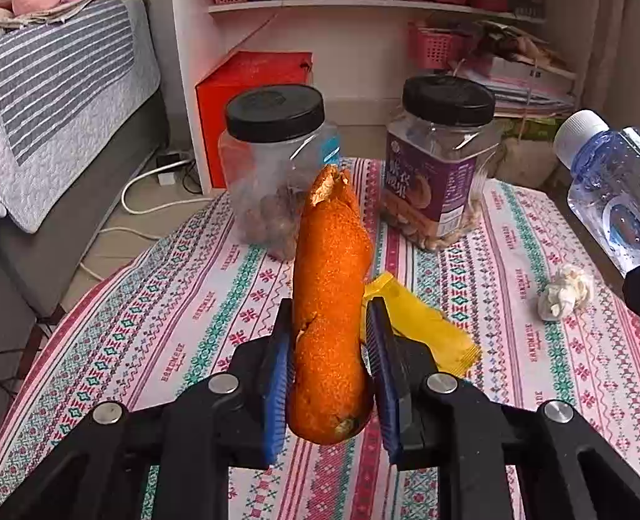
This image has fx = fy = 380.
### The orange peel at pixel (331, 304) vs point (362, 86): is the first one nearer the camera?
Yep.

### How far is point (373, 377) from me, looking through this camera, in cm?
Maybe 9.5 cm.

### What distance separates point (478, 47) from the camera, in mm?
Approximately 795 mm.

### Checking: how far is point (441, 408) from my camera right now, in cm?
Roughly 7.3 cm.

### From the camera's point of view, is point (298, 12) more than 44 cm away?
Yep.

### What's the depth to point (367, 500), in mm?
229 mm.

